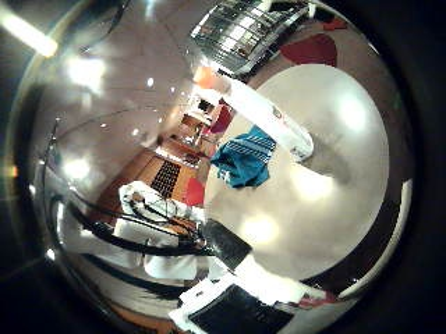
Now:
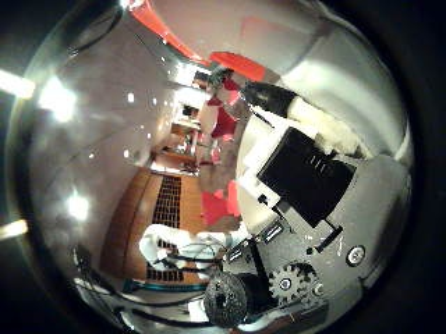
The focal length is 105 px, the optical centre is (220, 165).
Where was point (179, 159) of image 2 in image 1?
[183, 149]
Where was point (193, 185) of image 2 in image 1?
[189, 176]
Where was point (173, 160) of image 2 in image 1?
[178, 149]
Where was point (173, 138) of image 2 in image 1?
[183, 128]
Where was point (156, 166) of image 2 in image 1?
[160, 150]
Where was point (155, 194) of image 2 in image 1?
[153, 175]
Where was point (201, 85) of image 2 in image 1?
hidden
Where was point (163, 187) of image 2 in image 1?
[162, 171]
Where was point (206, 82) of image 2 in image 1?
hidden
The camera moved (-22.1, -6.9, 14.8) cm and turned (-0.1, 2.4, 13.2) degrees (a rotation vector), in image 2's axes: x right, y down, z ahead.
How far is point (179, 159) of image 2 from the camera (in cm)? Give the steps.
In image 1: (183, 149)
Lens distortion: small
Corrected for the turn = (183, 149) rotated by (0.1, -2.4, -13.2) degrees = (175, 158)
Shift in x = 175 - 179 = -4 px, too small to triangulate
Depth by eye ≈ 467.8 cm
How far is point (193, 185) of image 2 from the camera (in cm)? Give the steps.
In image 1: (189, 176)
Lens distortion: small
Corrected for the turn = (189, 176) rotated by (0.1, -2.4, -13.2) degrees = (188, 183)
Shift in x = 188 - 193 = -5 px, too small to triangulate
Depth by eye ≈ 411.1 cm
